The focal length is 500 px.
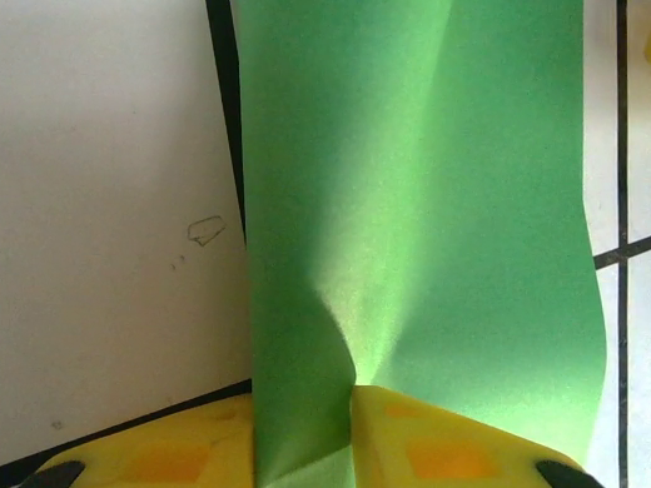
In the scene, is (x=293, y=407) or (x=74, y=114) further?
(x=293, y=407)

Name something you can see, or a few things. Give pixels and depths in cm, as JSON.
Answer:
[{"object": "paper", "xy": [415, 152], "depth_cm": 9.7}]

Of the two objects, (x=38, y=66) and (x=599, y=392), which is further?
(x=599, y=392)

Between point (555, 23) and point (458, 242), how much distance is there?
53mm

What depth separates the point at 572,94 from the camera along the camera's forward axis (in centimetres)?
11.5

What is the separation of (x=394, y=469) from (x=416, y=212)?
0.167ft

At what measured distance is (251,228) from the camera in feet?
0.27

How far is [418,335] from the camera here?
4.15 inches

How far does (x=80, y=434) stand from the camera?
0.253 feet

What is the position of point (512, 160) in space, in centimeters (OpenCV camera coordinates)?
(4.1, -1.8, 10.9)

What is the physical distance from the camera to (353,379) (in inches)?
3.84

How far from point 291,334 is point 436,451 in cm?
3.1

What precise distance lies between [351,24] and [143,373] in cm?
6.9

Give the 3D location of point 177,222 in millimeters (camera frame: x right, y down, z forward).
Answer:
(-24, -4, 79)

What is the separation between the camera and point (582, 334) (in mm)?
131

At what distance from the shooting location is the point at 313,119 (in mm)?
85

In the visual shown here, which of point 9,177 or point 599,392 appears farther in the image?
point 599,392

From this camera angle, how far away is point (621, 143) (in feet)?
0.42
